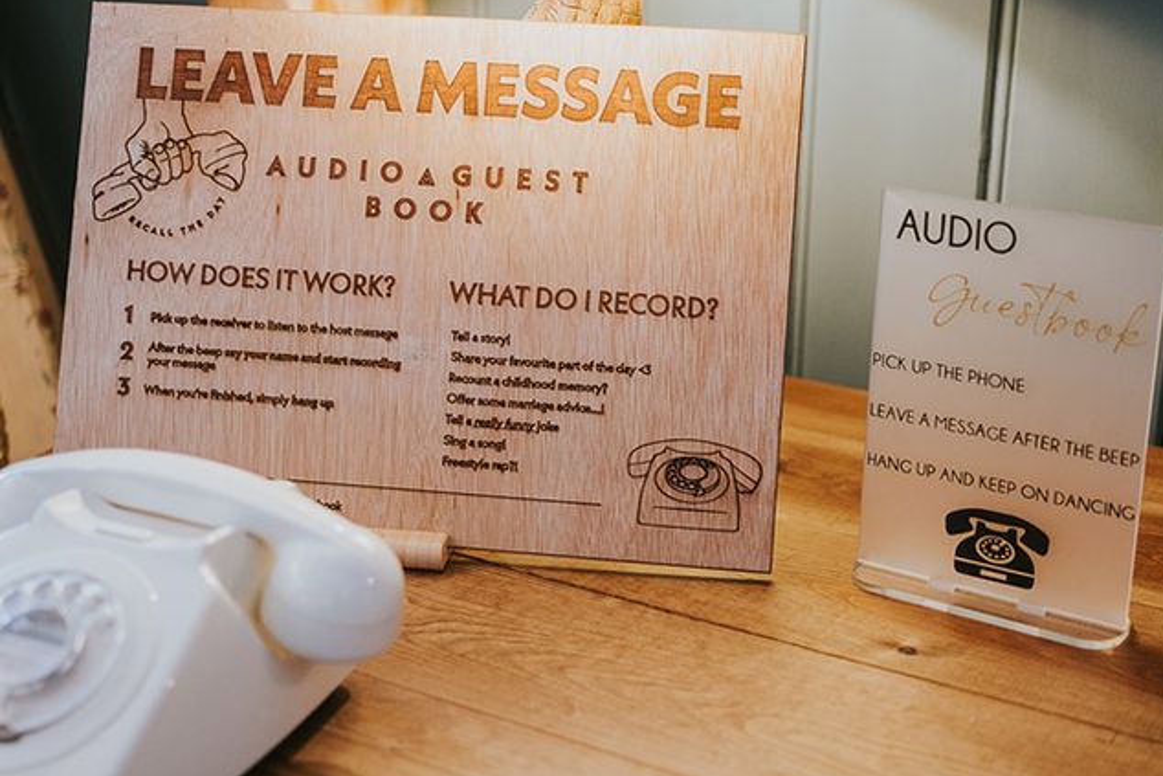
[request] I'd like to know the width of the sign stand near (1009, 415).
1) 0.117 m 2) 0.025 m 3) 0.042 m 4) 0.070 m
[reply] 1
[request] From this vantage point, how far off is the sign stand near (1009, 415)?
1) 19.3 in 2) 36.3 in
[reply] 2
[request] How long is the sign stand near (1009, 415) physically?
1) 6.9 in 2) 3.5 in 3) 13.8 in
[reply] 1
